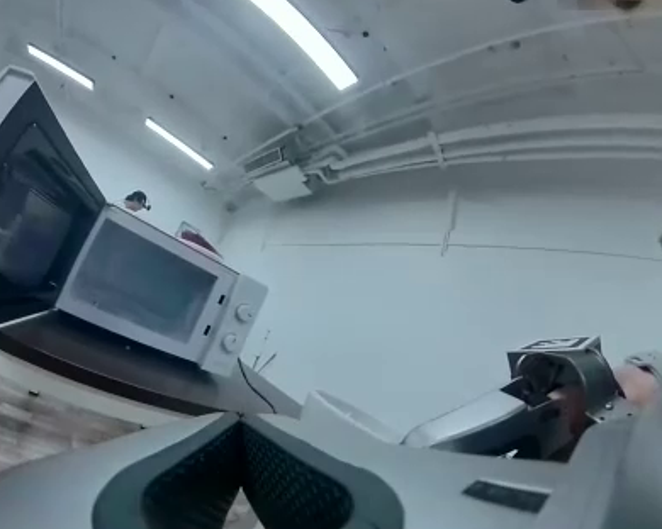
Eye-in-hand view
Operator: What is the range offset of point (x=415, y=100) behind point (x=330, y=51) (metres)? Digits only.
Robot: 0.89
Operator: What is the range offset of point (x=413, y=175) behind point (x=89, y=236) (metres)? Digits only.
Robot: 2.50
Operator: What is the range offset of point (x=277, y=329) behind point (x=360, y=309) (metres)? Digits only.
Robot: 0.39
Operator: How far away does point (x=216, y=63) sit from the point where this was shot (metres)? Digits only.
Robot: 2.43
